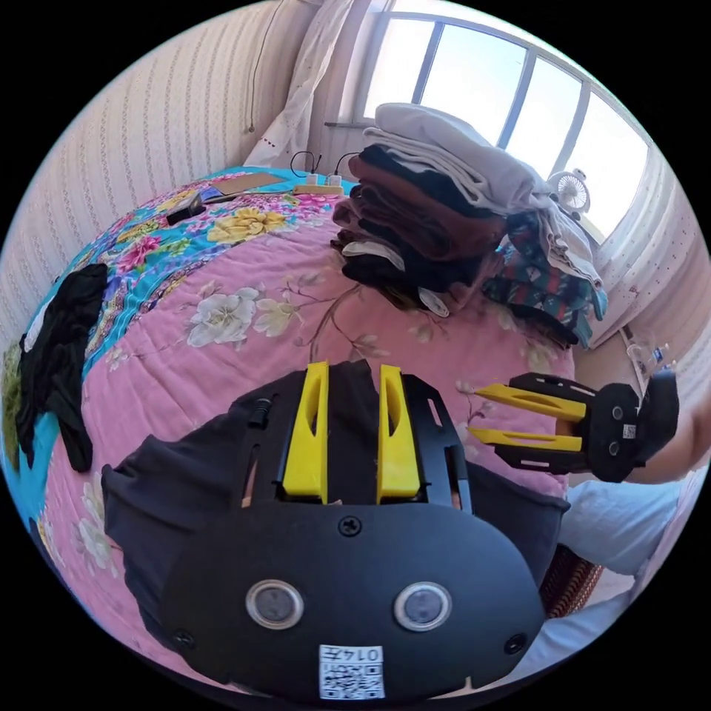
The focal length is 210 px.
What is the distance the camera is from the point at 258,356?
236 mm

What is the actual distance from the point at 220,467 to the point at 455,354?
334mm

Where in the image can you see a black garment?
(55, 355)

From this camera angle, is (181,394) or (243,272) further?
(243,272)

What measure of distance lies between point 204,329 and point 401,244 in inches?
12.62

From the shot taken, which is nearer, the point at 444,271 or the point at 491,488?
the point at 491,488

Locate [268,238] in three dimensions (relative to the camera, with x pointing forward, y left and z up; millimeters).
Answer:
(382, 196, 270)

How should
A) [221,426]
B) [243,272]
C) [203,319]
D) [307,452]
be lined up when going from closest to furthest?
1. [307,452]
2. [221,426]
3. [203,319]
4. [243,272]

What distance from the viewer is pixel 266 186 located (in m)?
0.59

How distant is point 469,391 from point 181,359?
38.9 centimetres

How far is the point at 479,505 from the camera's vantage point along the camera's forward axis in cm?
17.9

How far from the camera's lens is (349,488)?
0.18 metres

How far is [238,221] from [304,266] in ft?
1.01

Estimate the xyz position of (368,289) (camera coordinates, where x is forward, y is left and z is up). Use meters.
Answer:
(0.332, -0.017, 0.122)

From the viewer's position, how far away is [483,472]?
197mm

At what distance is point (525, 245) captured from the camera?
29.1 cm

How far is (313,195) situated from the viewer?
1.879 ft

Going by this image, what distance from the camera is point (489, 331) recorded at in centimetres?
33.8
